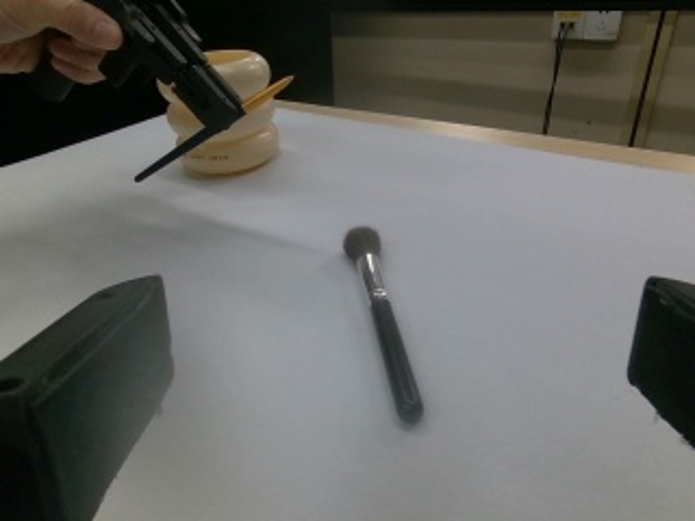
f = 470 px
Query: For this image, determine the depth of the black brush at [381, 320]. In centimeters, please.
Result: around 24.5 centimeters
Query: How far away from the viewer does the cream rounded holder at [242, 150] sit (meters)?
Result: around 0.445 meters
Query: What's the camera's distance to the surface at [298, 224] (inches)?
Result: around 14.2 inches
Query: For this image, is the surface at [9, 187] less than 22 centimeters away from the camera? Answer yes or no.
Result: no
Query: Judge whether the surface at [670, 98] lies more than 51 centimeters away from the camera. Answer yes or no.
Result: yes
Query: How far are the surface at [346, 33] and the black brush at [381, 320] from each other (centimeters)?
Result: around 170.4 centimeters
